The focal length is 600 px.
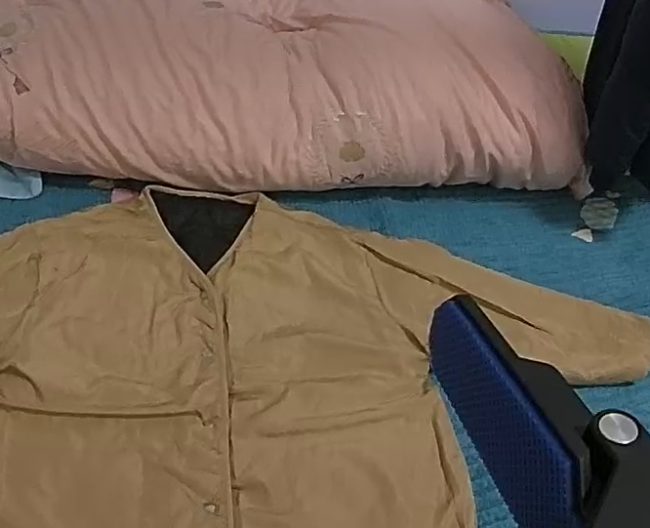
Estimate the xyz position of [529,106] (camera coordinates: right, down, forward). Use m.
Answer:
(0.298, -0.206, 0.802)

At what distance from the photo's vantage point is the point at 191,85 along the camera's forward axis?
708 millimetres

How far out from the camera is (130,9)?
0.714 meters

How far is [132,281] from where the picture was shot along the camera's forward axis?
65.2cm

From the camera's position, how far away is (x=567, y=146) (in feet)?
2.725

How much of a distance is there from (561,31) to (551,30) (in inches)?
1.33

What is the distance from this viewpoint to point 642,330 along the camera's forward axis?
71.7cm

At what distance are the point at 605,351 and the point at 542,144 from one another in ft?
1.011

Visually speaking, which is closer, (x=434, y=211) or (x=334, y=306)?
(x=334, y=306)

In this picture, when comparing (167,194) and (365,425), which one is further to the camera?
(167,194)

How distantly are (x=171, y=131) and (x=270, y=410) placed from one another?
365 millimetres

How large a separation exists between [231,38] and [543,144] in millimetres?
467

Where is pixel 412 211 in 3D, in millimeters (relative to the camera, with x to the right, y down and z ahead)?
(125, -72, 854)

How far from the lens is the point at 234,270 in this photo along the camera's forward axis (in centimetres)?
70.1

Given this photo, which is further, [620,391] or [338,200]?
[338,200]

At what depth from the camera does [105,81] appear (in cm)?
67.7

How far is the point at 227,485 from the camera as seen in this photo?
51.2cm

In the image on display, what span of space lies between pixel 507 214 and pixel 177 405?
56.7 cm

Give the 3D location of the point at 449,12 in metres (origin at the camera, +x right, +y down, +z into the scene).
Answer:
(0.197, -0.358, 0.820)

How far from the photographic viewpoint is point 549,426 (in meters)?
0.088

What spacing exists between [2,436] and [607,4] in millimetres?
971
